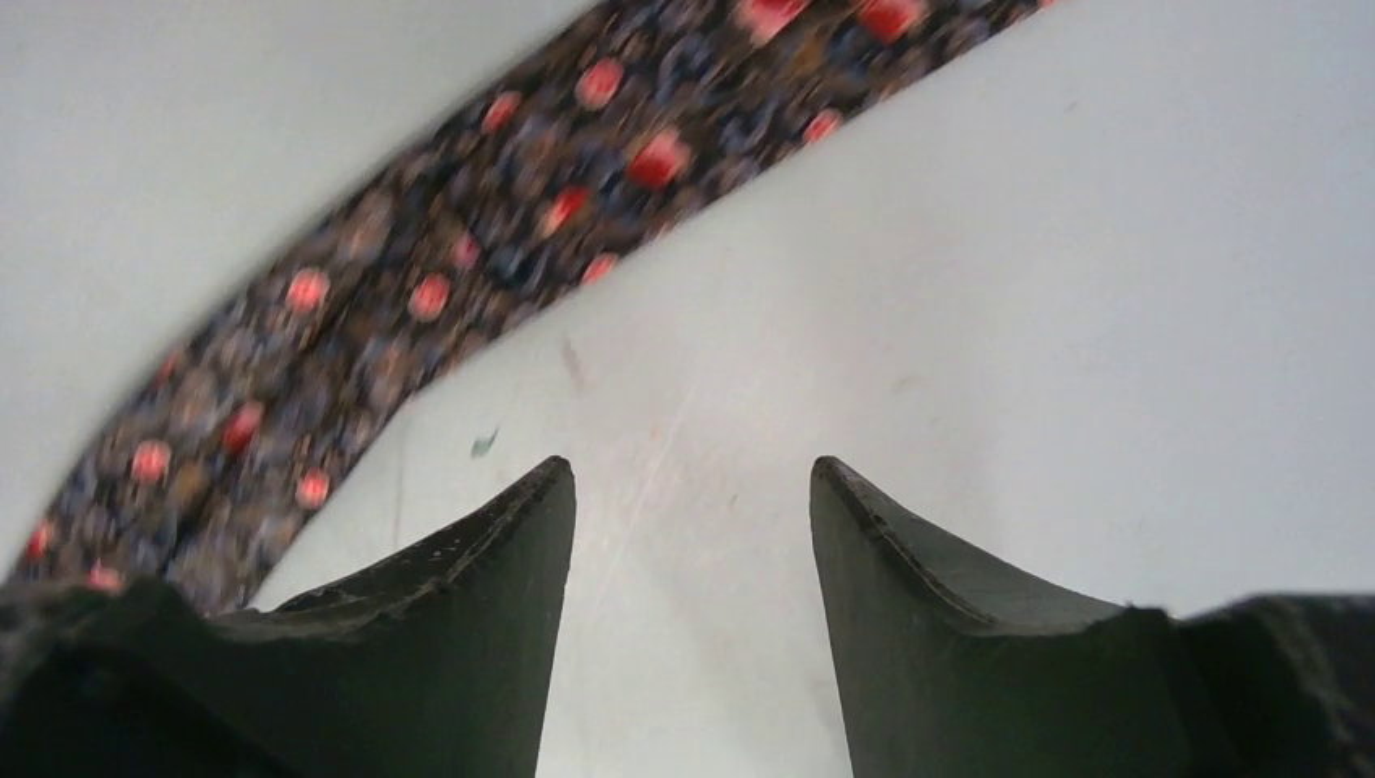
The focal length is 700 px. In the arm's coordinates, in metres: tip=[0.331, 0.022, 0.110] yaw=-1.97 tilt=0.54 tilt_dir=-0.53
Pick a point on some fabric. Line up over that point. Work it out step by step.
Fabric: pixel (680, 89)
Going straight down, the gripper lands at: (671, 337)
Offset right in the image ≈ 0.005 m
Offset up in the image ≈ 0.081 m
Image right, in the arm's axes = (cos(yaw), sin(yaw)) = (cos(-1.97), sin(-1.97)) = (-0.389, -0.921)
Image up, in the arm's axes = (-sin(yaw), cos(yaw)) = (0.921, -0.389)
Move = offset right × image right + offset up × image up = 0.005 × (-0.389, -0.921) + 0.081 × (0.921, -0.389) = (0.073, -0.036) m
Goal = tip + move = (0.331, 0.022) + (0.073, -0.036) = (0.404, -0.014) m
Distance to move = √(0.073² + (-0.036)²) = 0.081 m
Lined up before moving (within 0.02 m)? 0.081 ≥ 0.02, so no
